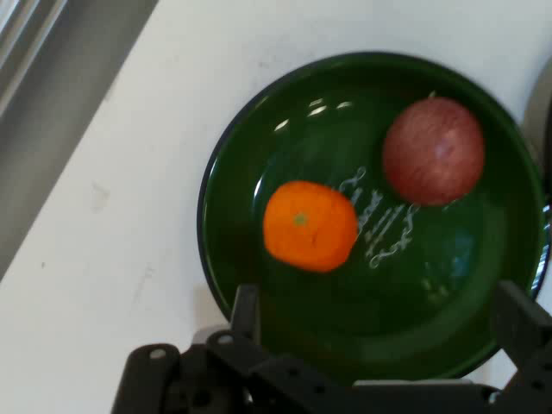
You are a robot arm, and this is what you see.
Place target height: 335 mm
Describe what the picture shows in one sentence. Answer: An orange fruit and a dull red round fruit sit on a shiny green plate on a white surface, with black gripper parts at the bottom edge.
ok so the dull red round fruit @ (433, 149) and the green plate @ (232, 258), which one is further away from the camera in this shot
Reply in plain English. Answer: The green plate is further.
what depth is pixel (89, 348) at
Answer in inches. Reply in plain English. Answer: 16in, roughly.
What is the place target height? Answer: The place target height is 335 mm.
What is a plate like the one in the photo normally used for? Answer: It is normally used for holding or serving food.
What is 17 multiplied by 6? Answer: It is 102.
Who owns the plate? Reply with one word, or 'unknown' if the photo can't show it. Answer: Unknown
